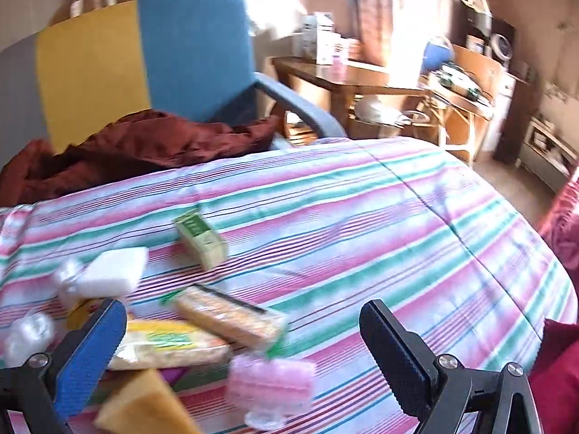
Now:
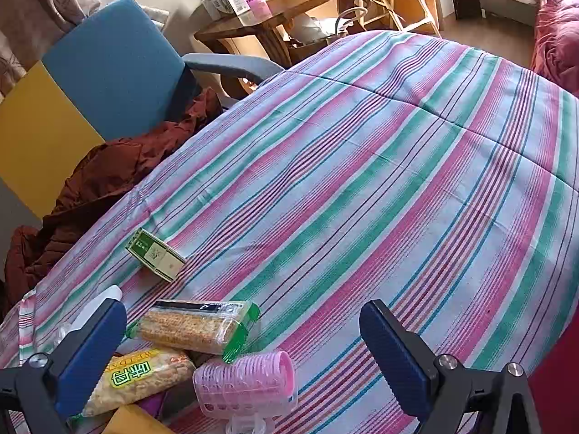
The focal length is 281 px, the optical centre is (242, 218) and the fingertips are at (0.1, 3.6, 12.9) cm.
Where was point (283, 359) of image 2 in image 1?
[314, 369]
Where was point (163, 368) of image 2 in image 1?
[203, 345]
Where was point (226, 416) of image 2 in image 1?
[246, 405]
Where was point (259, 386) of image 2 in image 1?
[293, 385]
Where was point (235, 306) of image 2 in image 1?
[281, 315]
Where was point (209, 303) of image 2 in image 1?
[251, 304]
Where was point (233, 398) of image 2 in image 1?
[263, 390]
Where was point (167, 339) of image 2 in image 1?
[210, 321]
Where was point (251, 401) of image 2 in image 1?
[278, 396]
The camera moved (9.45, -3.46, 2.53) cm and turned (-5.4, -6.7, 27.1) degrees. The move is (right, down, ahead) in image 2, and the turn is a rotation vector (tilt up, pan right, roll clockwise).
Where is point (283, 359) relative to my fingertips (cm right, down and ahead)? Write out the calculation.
In image 1: (314, 369)
Lens distortion: too large to triangulate
Estimated depth ≈ 16.6 cm
Right of the camera ≈ 2.7 cm
Down from the camera ≈ 9.2 cm
From the fingertips = (right, down, depth) - fingertips = (2.7, 9.2, 16.6) - (0.1, 3.6, 12.9) = (2.6, 5.6, 3.7) cm
Between the fingers? no
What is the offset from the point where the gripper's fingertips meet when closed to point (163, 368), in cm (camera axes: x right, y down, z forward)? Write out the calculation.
In image 1: (203, 345)
Lens distortion: too large to triangulate
Estimated depth ≈ 18.0 cm
Right of the camera ≈ -5.8 cm
Down from the camera ≈ 11.0 cm
From the fingertips = (right, down, depth) - fingertips = (-5.8, 11.0, 18.0) - (0.1, 3.6, 12.9) = (-5.9, 7.4, 5.1) cm
Between the fingers? no
